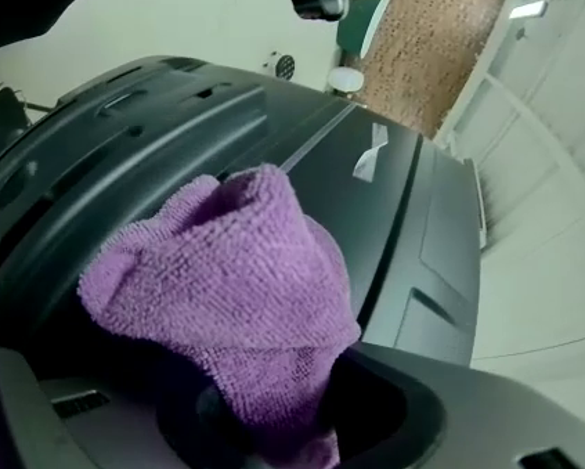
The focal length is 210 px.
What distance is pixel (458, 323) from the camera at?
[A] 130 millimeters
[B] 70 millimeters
A
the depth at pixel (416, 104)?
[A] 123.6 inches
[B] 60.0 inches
A
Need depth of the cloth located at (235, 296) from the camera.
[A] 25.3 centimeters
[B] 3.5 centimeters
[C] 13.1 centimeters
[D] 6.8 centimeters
D
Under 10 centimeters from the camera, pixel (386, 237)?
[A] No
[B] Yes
A
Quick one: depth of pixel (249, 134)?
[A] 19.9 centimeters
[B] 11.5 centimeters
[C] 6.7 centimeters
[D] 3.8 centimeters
A
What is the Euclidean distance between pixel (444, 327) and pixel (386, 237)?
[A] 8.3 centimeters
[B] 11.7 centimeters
A
